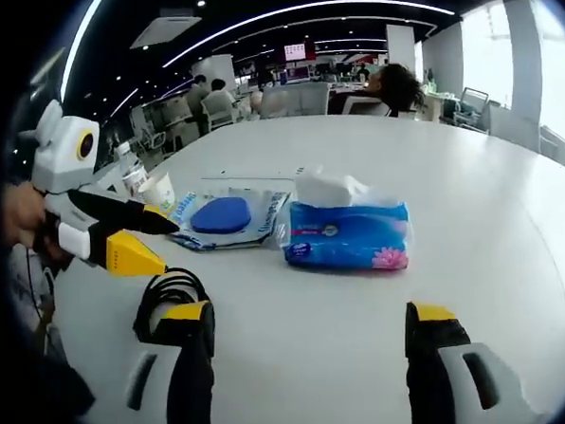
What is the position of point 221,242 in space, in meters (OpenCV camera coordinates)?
(-0.085, 0.041, 0.268)

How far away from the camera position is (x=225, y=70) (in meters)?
3.99

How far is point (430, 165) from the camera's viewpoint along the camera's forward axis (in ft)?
1.14

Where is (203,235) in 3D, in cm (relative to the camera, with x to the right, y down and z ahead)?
(-12.2, 3.5, 29.1)

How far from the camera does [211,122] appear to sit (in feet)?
9.25

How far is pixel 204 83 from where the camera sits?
9.168 ft

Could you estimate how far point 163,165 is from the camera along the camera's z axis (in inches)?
28.96

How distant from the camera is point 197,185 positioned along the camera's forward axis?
46.6 centimetres

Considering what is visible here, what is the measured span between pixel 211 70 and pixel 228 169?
522.7 centimetres

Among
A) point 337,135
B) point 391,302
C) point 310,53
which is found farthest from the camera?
point 310,53

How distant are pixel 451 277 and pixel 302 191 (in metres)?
0.20

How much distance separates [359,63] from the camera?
12.186ft

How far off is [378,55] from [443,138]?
198.29 inches

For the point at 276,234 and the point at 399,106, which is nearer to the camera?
the point at 276,234

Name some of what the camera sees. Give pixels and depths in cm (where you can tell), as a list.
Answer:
- cable [171, 288]
- tissue pack [345, 235]: 20.6 cm
- wipes packet [227, 215]: 30.5 cm
- bottle [127, 165]
- cup [158, 189]: 31.9 cm

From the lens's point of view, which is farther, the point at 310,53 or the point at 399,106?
the point at 310,53

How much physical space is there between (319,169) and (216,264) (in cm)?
26.9

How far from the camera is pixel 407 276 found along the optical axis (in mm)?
178
